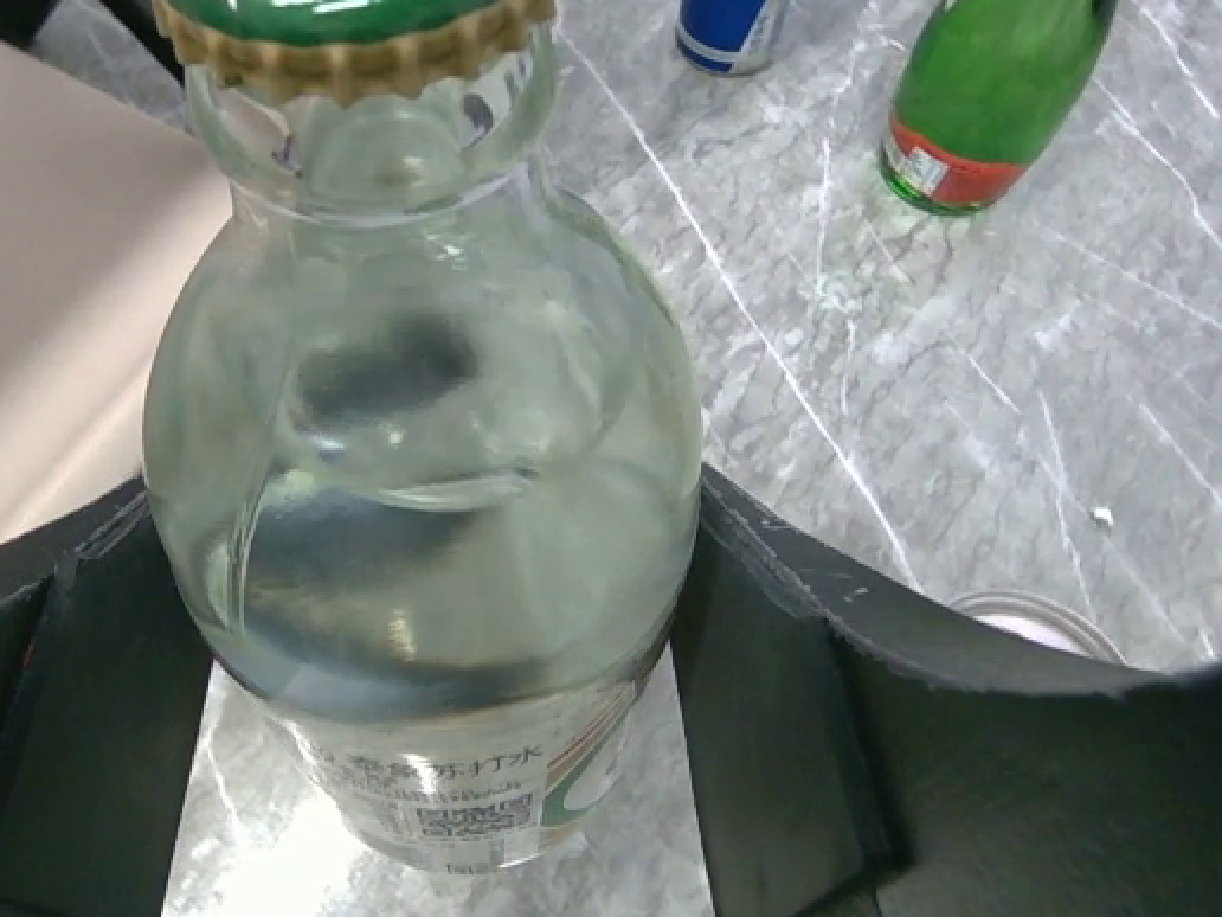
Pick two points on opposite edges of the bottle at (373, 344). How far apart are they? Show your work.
Physical size ≈ 5.9 cm
Endpoints: (162, 344), (683, 344)
Apparent size = 683 - 162 = 521 px
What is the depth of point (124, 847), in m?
0.097
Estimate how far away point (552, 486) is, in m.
0.092
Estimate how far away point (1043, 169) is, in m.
0.441
